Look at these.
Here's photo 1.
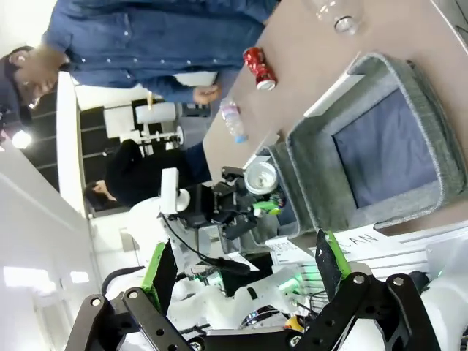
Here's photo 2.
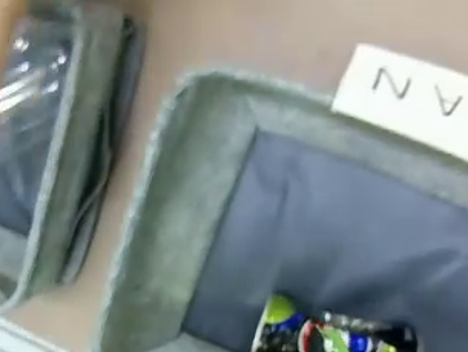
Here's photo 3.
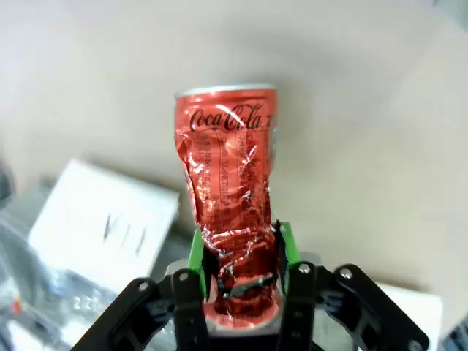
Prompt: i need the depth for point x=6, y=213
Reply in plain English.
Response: Point x=6, y=213 sits about 0.218 meters away.

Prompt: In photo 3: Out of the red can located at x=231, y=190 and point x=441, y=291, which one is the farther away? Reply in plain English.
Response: The farther one is point x=441, y=291.

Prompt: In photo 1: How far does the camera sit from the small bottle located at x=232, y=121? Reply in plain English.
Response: Its depth is about 0.897 meters.

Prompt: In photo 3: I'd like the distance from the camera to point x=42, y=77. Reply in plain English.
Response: It's 0.238 meters away.

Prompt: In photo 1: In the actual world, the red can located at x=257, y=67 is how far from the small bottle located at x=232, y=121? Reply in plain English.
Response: They're about 0.252 meters apart.

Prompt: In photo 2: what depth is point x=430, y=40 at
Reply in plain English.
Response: It's 0.377 meters away.

